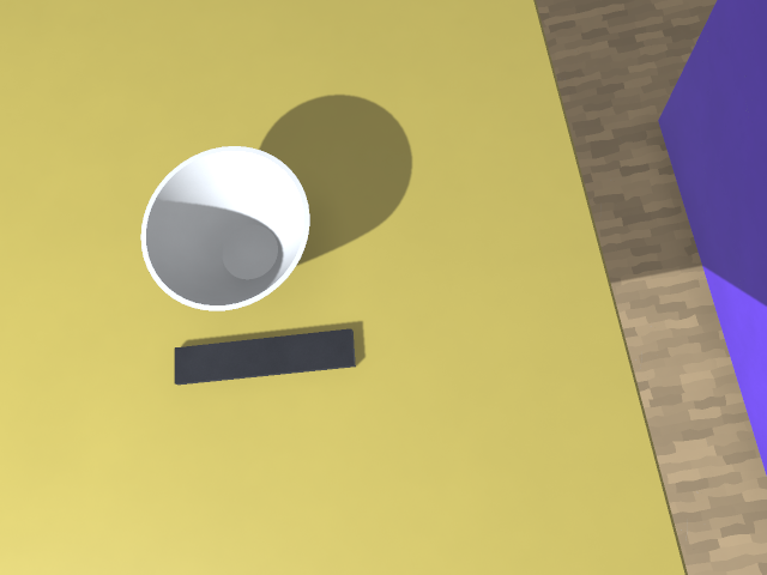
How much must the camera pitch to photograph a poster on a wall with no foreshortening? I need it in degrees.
73

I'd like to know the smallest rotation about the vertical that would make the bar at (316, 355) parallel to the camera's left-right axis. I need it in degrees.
5

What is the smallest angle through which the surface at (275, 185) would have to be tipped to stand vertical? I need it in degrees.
30

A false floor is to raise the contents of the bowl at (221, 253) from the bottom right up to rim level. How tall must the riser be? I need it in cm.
5.2

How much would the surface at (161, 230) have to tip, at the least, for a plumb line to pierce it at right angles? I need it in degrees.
62

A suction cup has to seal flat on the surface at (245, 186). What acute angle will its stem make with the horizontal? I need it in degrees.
32

